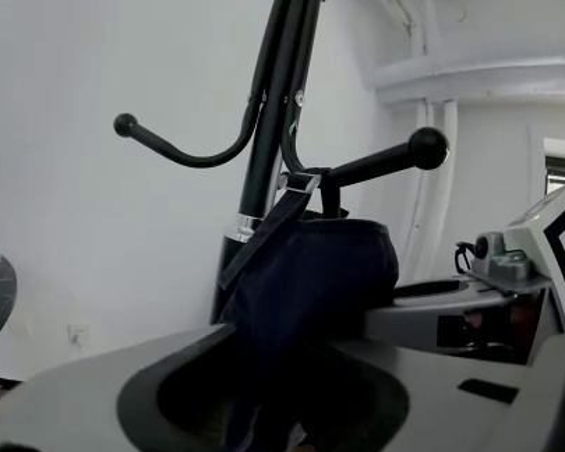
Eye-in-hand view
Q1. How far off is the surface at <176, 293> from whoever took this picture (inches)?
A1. 30.4 in.

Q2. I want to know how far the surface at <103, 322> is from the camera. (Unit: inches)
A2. 23.8 in.

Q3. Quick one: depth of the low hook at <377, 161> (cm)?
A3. 12.0 cm.

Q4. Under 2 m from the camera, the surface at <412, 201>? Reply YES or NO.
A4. YES.

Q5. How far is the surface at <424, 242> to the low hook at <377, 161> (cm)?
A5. 138.2 cm.

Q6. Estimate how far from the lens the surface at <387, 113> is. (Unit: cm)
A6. 149.7 cm.

